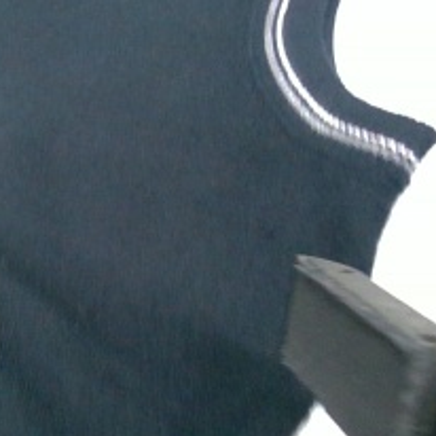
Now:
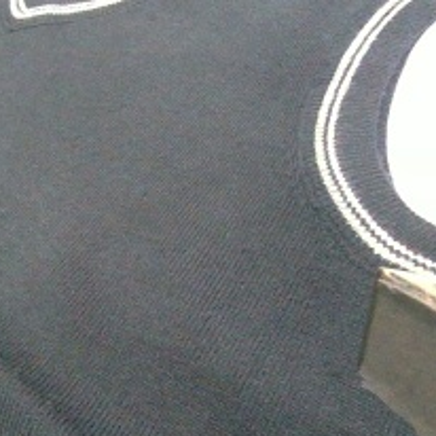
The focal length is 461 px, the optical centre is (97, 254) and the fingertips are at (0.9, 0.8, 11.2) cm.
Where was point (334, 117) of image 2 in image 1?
[284, 9]
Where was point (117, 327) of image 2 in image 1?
[69, 197]
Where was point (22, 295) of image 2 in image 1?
out of view
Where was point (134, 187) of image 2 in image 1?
[89, 75]
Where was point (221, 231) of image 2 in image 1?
[170, 114]
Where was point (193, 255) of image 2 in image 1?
[143, 135]
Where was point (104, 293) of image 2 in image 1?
[59, 170]
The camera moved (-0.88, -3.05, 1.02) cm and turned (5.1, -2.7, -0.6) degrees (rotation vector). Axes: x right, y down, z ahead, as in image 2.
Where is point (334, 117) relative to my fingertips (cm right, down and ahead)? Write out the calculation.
In image 1: (284, 9)
Lens distortion: small
Without the rotation = (284, 9) rotated by (-5.1, 2.7, 0.6) degrees = (304, 57)
Parallax in y = 57 - 117 = -60 px
Pixels from centre = 57 - 254 = -197 px
Depth = (focal length × move down - pixels from centre × move ahead) / parallax = (461 × (-3.05) - (-197) × 1.02) / (-60) = (-1406.05 - (-200.94)) / (-60) = -1205.11 / (-60) = 20.1 cm
Right of the camera = (x - centre x) × depth / focal length = (334 - 97) × 20.1 / 461 = 10.3 cm
Down from the camera = (y - centre y) × depth / focal length = (117 - 254) × 20.1 / 461 = -6.0 cm
Offset = (right, down, depth) - fingertips = (10.3, -6.0, 20.1) - (0.9, 0.8, 11.2) = (9.4, -6.8, 8.9) cm
Between the fingers? no
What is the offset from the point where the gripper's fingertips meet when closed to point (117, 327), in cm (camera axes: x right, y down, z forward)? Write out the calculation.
In image 1: (69, 197)
Lens distortion: small
Without the rotation = (69, 197) rotated by (-5.1, 2.7, 0.6) degrees = (91, 238)
Parallax in y = 238 - 327 = -89 px
Pixels from centre = 238 - 254 = -16 px
Depth = (focal length × move down - pixels from centre × move ahead) / parallax = (461 × (-3.05) - (-16) × 1.02) / (-89) = (-1406.05 - (-16.32)) / (-89) = -1389.73 / (-89) = 15.6 cm
Right of the camera = (x - centre x) × depth / focal length = (117 - 97) × 15.6 / 461 = 0.7 cm
Down from the camera = (y - centre y) × depth / focal length = (327 - 254) × 15.6 / 461 = 2.5 cm
Offset = (right, down, depth) - fingertips = (0.7, 2.5, 15.6) - (0.9, 0.8, 11.2) = (-0.2, 1.7, 4.4) cm
Between the fingers? no
